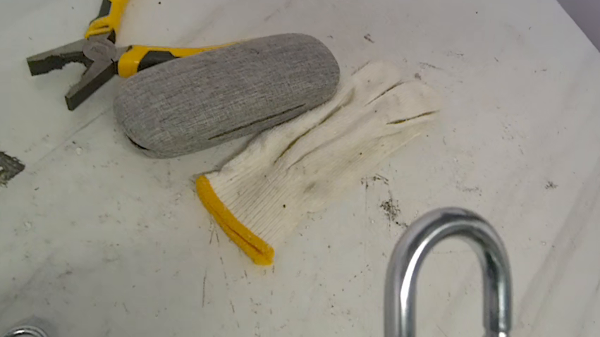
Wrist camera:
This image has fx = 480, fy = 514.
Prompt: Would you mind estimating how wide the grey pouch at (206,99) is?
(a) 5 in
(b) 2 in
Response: b

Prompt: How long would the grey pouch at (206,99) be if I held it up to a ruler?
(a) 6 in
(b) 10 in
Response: a

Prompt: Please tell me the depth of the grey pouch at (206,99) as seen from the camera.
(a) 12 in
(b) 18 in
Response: a

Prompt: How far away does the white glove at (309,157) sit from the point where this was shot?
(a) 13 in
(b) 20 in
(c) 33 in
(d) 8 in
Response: a

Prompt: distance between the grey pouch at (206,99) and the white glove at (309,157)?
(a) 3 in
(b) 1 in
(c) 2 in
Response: a

